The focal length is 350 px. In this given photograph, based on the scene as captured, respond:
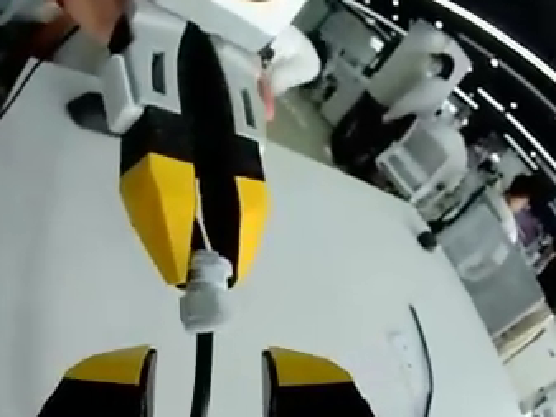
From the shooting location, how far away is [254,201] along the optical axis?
164mm

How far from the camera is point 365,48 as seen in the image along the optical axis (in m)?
4.486

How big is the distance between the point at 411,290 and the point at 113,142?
632mm

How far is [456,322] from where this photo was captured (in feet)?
2.489

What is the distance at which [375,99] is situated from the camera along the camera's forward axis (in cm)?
328.2

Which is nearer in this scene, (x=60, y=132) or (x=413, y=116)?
(x=60, y=132)

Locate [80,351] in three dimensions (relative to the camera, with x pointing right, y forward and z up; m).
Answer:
(-0.144, 0.221, -0.115)

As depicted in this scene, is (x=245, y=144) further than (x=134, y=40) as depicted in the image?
Yes

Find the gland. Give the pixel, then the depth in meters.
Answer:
[207, 292], 0.125 meters

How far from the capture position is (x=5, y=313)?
0.194 m

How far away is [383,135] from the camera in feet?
10.290

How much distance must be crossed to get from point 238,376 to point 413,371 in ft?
1.121

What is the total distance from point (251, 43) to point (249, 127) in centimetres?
5.5

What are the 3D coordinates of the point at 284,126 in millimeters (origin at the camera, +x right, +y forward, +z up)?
(79, 3350, 795)

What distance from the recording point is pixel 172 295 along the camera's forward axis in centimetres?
31.8

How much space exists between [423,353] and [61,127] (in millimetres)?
673

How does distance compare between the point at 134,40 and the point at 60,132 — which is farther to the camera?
the point at 60,132

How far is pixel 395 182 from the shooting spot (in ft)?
9.226
